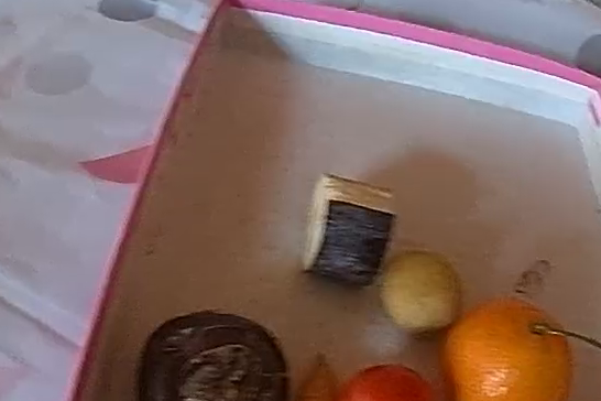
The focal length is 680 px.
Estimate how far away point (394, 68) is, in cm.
30.7
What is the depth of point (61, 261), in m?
0.217
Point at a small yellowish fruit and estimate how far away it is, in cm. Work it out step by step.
Location: (418, 291)
Opposite edges: (402, 255), (439, 330)
Size in the image = √((439 − 402)² + (330 − 255)²) = 84 px
True size ≈ 2.7 cm
Distance from the camera = focal length × true size ÷ size in the image = 680 × 2.7 ÷ 84 = 21.9 cm
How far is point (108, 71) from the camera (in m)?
0.287
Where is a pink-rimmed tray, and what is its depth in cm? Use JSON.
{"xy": [596, 238], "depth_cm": 27.1}
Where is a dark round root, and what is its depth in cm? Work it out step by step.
Location: (212, 389)
Opposite edges: (138, 392), (290, 392)
Size in the image = 290 − 138 = 152 px
True size ≈ 4.1 cm
Distance from the camera = focal length × true size ÷ size in the image = 680 × 4.1 ÷ 152 = 18.3 cm
